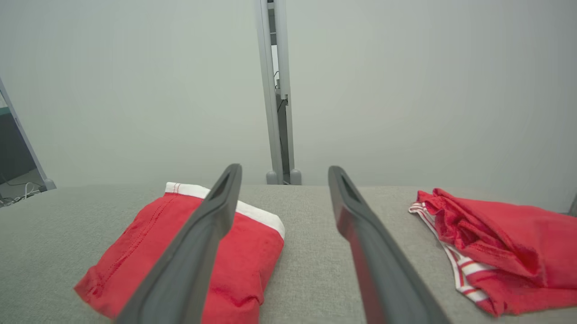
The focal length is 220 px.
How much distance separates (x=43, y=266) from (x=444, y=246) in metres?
0.511

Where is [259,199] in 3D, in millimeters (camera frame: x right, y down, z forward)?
(-49, 69, 395)

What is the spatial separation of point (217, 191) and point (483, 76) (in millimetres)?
797

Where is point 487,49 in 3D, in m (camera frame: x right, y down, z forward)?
(0.533, -0.297, 0.563)

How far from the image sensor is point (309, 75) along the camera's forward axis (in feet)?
2.151

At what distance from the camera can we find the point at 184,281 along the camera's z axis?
56 millimetres

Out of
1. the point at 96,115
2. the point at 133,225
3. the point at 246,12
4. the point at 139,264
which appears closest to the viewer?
the point at 139,264

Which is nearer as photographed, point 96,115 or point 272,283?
point 272,283

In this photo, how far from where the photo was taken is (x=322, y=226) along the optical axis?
0.310 meters

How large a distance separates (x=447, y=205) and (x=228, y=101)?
0.631m

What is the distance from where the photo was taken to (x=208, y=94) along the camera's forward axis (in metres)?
0.703

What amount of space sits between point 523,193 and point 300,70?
83.6 centimetres

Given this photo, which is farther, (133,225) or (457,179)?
(457,179)

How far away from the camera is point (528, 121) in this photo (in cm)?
61.2

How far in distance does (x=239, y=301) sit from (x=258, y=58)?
0.628 meters

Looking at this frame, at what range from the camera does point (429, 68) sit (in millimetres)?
601

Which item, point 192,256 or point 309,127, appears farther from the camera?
point 309,127

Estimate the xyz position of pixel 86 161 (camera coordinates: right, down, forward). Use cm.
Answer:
(-81.2, 0.3, 86.4)

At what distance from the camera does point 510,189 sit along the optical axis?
69.7 cm

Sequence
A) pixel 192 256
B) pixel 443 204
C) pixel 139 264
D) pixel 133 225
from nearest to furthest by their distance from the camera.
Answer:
1. pixel 192 256
2. pixel 139 264
3. pixel 133 225
4. pixel 443 204

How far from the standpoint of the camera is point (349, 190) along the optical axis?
0.093 metres

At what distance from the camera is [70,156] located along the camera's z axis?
2.840 feet

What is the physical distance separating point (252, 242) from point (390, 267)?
18.4 cm
